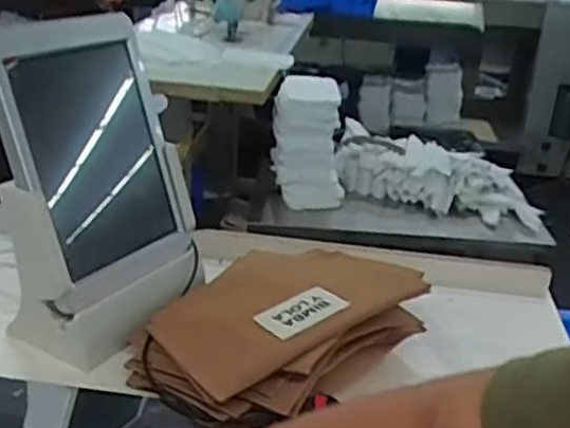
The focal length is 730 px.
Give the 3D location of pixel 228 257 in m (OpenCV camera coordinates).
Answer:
(-0.055, 0.043, 0.718)

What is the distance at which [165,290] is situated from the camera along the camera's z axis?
1.956ft

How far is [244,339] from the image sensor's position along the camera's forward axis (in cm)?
48.6

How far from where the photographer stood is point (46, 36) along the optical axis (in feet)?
1.895

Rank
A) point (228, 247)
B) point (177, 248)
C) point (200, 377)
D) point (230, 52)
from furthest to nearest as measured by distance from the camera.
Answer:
point (230, 52) → point (228, 247) → point (177, 248) → point (200, 377)

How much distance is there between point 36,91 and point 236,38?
183.8 cm

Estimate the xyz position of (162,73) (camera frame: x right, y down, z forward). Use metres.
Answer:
(-0.341, -0.391, 2.018)

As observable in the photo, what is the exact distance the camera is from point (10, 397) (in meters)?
0.476

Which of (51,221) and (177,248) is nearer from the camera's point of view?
(51,221)

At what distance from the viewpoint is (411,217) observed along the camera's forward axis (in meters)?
1.713

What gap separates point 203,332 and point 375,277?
0.146 m

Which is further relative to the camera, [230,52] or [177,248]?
[230,52]

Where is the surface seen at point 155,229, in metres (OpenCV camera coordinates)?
(-0.109, 0.013, 0.610)

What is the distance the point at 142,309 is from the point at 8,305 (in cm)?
12.3

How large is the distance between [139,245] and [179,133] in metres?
1.570

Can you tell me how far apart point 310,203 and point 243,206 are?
91.5 cm

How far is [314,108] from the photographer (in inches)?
65.18

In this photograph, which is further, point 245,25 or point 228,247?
point 245,25

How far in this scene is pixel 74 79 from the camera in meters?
0.558

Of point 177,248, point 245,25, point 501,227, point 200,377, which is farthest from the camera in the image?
point 245,25

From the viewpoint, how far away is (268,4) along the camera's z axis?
8.233 feet

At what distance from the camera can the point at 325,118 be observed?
5.489 ft

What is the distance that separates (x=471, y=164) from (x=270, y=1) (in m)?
1.104
